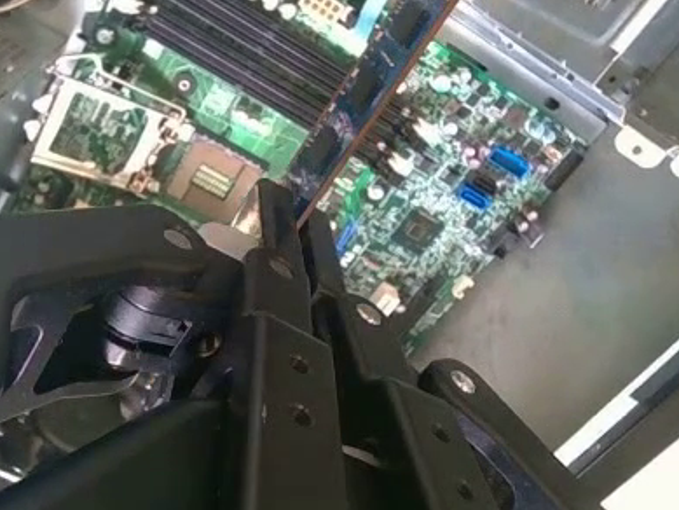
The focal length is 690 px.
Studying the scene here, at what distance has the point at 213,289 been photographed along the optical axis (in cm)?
11.5

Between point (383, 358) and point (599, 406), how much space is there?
209 millimetres

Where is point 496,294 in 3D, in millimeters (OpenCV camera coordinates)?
(84, 21, 384)

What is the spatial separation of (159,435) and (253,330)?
24 mm

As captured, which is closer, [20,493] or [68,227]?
[20,493]

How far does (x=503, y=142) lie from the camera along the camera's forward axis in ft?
1.186

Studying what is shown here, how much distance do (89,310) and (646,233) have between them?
0.273m

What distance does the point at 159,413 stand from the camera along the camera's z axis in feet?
0.267

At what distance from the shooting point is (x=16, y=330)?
8.3 cm

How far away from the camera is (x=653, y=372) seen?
247 mm

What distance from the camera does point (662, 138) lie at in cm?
21.6

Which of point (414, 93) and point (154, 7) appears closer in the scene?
point (154, 7)

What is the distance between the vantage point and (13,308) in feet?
0.253

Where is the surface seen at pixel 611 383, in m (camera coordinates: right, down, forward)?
(0.109, 0.052, 0.292)

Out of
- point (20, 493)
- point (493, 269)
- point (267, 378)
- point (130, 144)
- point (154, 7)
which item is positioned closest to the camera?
point (20, 493)

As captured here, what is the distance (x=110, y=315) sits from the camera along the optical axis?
10.3 cm

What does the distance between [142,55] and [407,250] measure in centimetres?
17.4

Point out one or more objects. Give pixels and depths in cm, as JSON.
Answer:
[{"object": "green motherboard", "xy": [454, 159], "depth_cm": 36.4}, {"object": "ram", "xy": [388, 56], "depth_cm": 14.3}]
